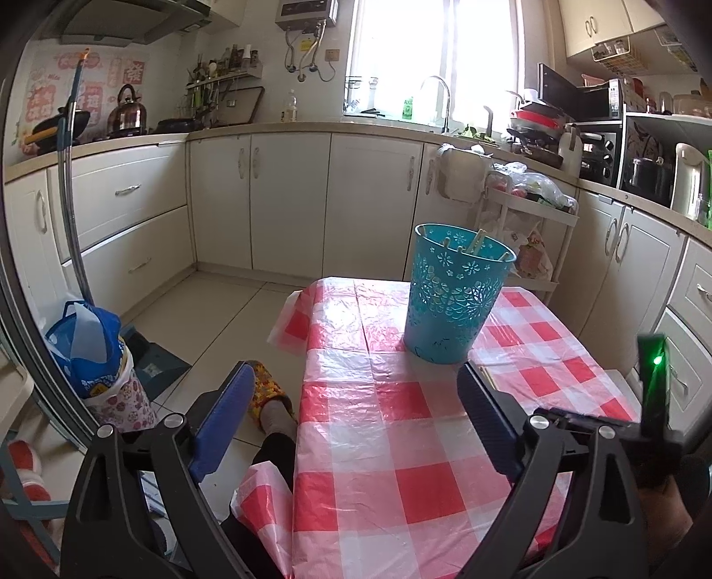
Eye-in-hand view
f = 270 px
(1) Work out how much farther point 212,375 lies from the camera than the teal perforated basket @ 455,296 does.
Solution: 0.505 m
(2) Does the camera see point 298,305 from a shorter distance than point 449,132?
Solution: Yes
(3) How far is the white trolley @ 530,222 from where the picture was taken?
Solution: 0.790 m
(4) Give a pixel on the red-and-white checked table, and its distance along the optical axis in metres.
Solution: 391,414, 0.270 m
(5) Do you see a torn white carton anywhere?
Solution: No
